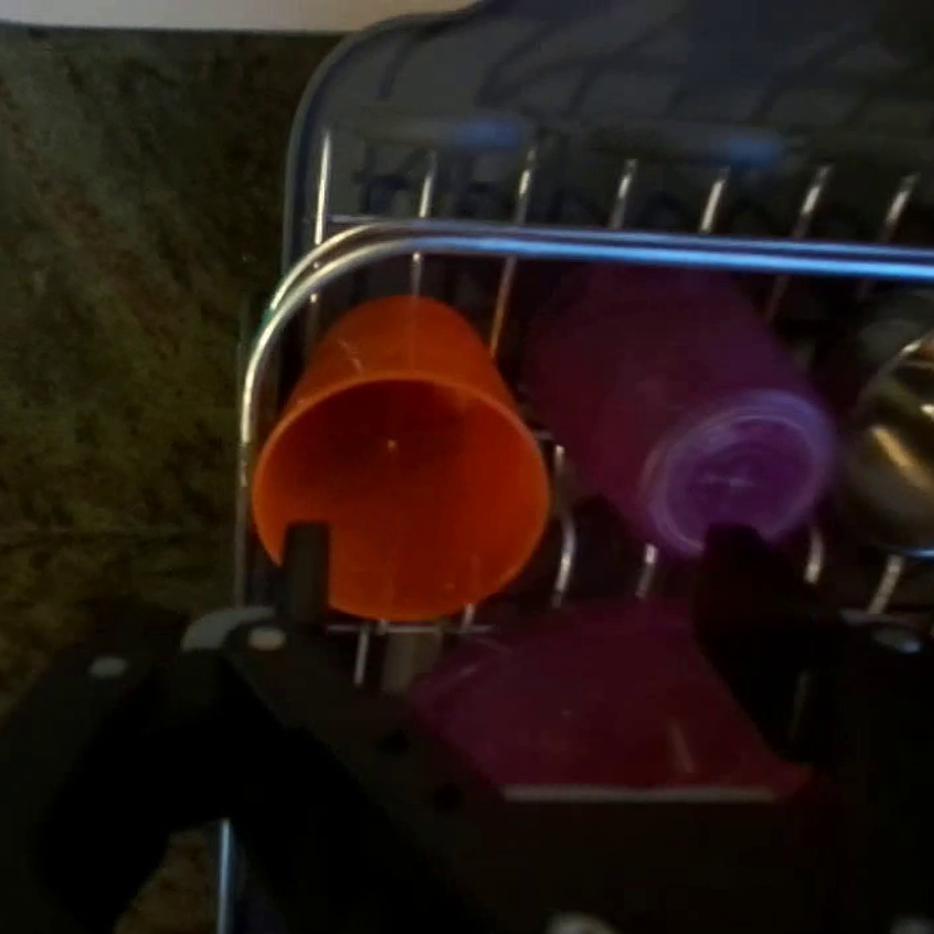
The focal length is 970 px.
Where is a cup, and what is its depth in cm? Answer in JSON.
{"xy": [678, 405], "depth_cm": 25.6}
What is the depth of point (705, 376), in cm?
25.9
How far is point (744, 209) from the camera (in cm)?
32.9
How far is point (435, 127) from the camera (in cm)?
31.2
